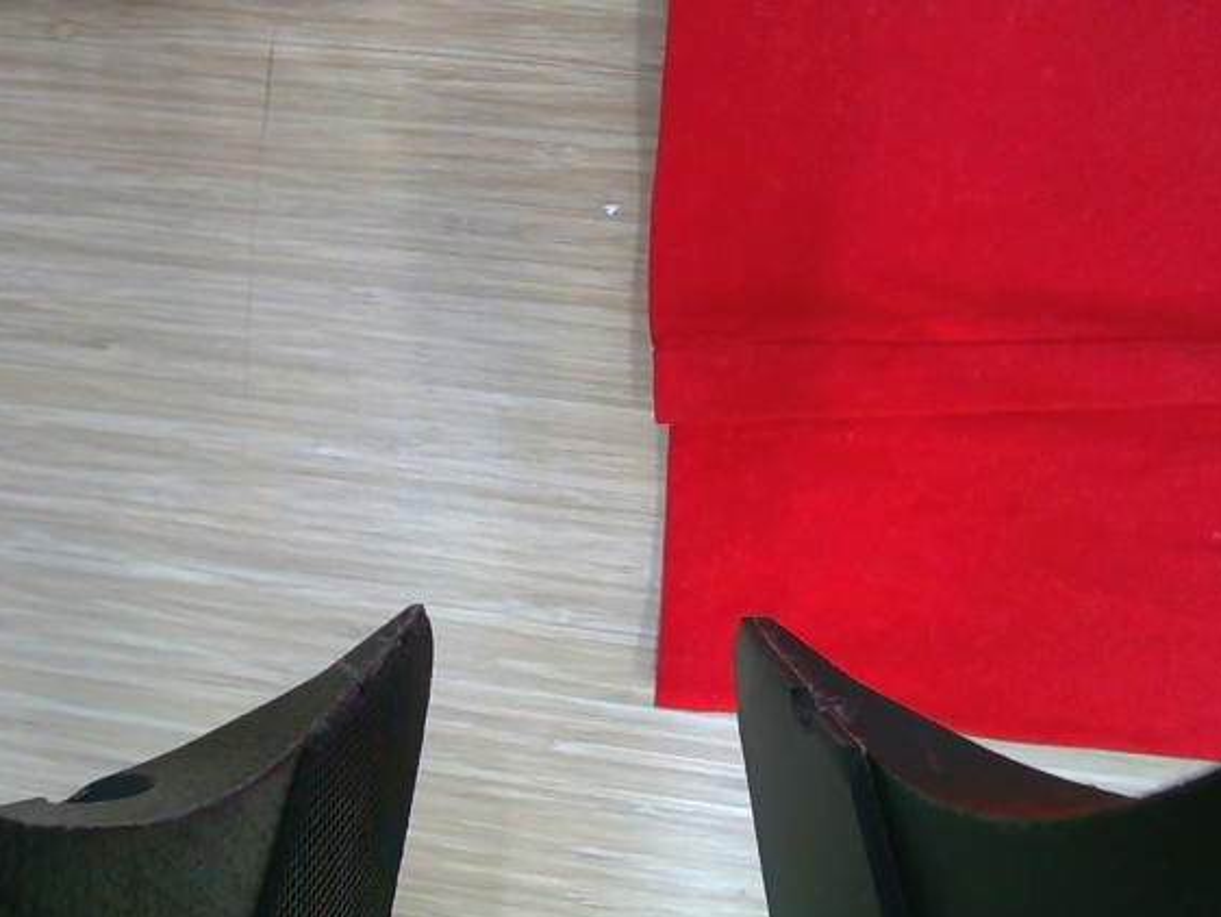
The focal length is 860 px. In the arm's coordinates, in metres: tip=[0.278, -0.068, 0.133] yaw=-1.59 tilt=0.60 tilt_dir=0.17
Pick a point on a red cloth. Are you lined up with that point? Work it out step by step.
Red cloth: at (933, 211)
Where the gripper would land, going straight down: (642, 473)
Error right in the picture ~ 0.078 m
Error up in the picture ~ 0.077 m
Picture right, in the arm's axes = (cos(yaw), sin(yaw)) = (cos(-1.59), sin(-1.59)) = (-0.019, -1.000)
Picture up, in the arm's axes = (-sin(yaw), cos(yaw)) = (1.000, -0.019)
Move = error right * picture right + error up * picture up = 0.078 * (-0.019, -1.000) + 0.077 * (1.000, -0.019) = (0.076, -0.079) m
Target = tip + move = (0.278, -0.068) + (0.076, -0.079) = (0.354, -0.147) m
Distance to move = sqrt(0.076**2 + (-0.079)**2) = 0.110 m
Lined up (within 0.02 m)? 0.110 >= 0.02, so no
